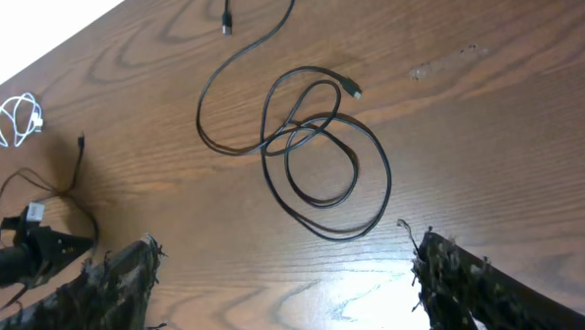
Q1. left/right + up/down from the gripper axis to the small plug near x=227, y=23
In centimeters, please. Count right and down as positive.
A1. -7.5, -4.7

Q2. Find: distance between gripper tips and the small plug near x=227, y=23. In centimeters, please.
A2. 44.6

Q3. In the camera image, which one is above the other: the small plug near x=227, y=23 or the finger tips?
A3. the small plug near x=227, y=23

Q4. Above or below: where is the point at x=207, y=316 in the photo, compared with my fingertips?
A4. below

